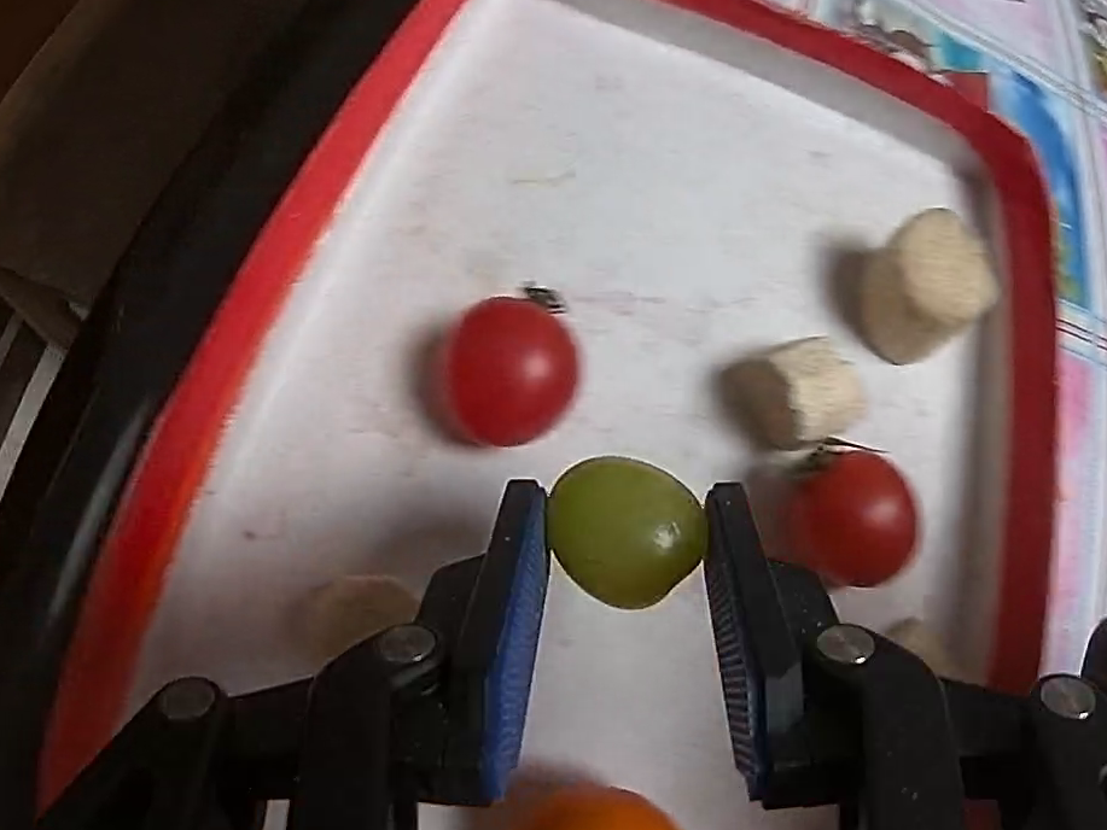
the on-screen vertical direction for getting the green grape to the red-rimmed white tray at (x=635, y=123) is up
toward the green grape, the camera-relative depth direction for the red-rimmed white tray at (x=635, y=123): closer
